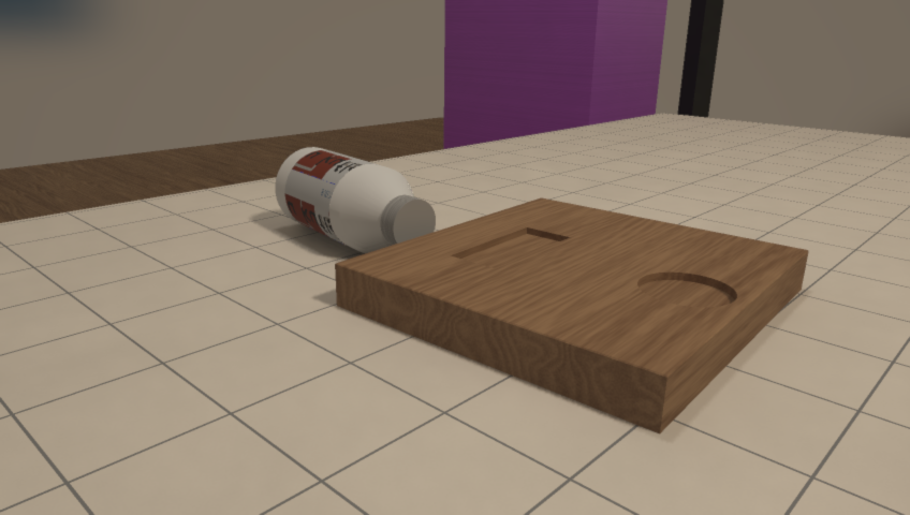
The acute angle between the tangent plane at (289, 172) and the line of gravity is 33 degrees.
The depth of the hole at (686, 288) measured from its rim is 0.4 cm.
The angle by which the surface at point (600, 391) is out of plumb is 0 degrees.
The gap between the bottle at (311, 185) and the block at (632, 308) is 0.4 cm.
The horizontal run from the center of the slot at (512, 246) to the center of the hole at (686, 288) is 9.5 cm.
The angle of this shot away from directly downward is 71 degrees.
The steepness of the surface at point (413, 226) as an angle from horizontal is 90 degrees.
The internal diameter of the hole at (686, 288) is 4.3 cm.
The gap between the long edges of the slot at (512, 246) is 2.9 cm.
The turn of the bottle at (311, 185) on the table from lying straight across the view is 51 degrees.
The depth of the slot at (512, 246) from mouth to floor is 0.4 cm.
